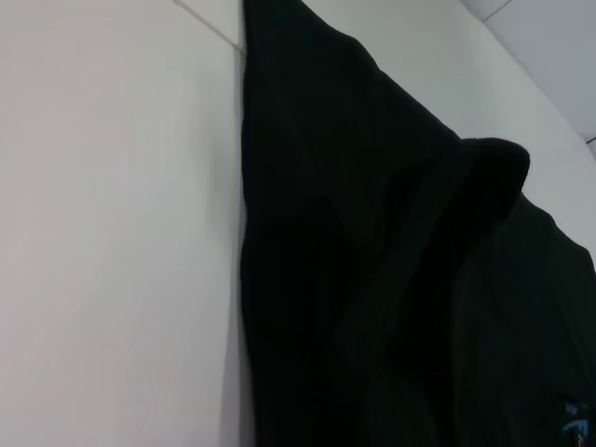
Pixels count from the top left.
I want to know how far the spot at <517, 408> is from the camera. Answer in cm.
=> 35.6 centimetres.
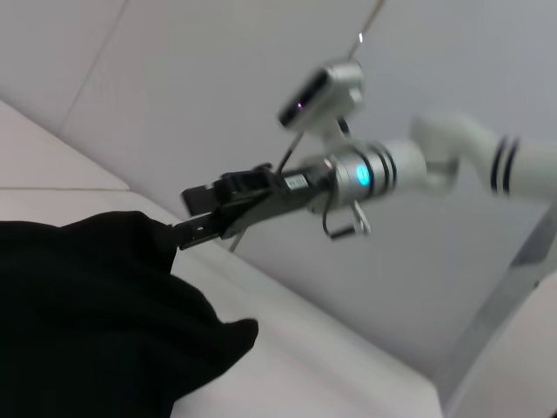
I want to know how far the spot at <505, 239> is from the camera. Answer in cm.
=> 77.4 centimetres.
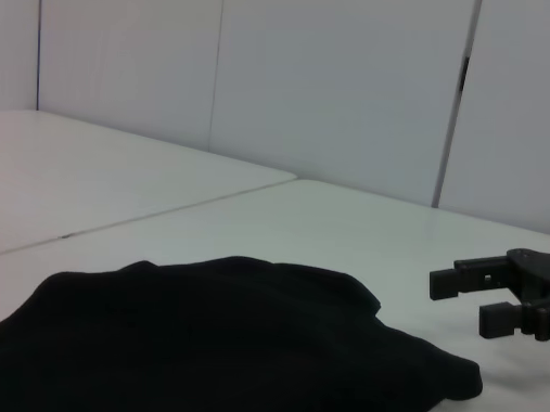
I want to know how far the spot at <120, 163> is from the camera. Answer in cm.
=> 88.7 centimetres.
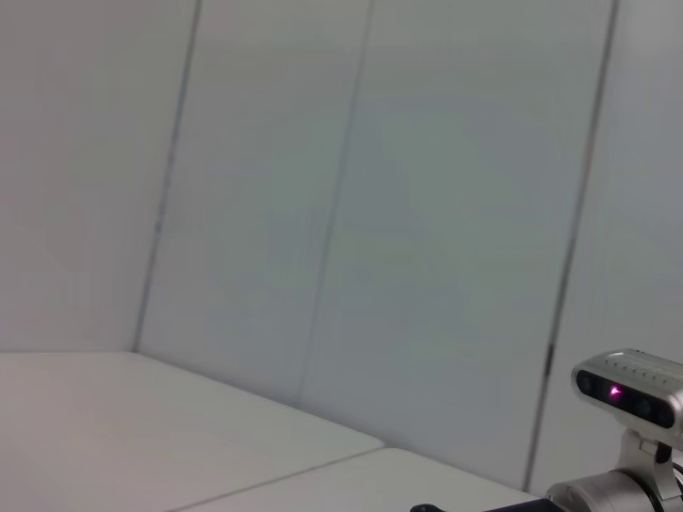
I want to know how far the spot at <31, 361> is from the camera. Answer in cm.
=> 101.3 centimetres.
